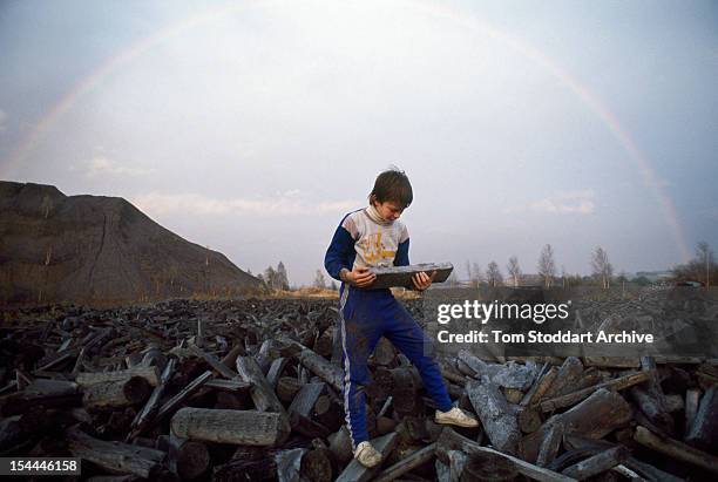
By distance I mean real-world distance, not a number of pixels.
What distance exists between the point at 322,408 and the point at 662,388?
355 centimetres

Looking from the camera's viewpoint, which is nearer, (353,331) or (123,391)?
(353,331)

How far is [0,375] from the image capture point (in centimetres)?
627

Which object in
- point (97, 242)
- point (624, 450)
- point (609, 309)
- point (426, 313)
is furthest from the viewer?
point (97, 242)

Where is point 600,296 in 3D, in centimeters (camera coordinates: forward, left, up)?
(1460, -783, -179)

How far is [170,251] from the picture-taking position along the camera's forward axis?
56.8m

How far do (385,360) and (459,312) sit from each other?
5413 mm

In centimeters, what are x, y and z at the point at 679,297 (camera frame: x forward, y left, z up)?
(909, -649, -114)

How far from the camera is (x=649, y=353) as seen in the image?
17.3ft

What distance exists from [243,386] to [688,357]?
484 cm

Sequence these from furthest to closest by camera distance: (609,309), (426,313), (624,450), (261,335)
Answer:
(426,313), (609,309), (261,335), (624,450)

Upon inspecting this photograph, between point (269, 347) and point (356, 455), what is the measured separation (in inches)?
97.3

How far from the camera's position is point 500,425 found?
3.81m

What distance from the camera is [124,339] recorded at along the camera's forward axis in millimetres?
9172

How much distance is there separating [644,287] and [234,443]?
1378cm

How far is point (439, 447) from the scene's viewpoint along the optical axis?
12.2 ft

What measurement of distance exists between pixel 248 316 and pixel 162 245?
48.0 meters

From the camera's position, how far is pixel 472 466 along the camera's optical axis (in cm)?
284

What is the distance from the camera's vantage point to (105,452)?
153 inches

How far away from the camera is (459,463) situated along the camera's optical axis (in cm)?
317

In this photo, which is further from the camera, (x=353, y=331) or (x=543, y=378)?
(x=543, y=378)

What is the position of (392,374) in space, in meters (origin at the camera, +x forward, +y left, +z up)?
(4.42, -0.33, -1.31)

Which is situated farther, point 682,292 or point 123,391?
point 682,292
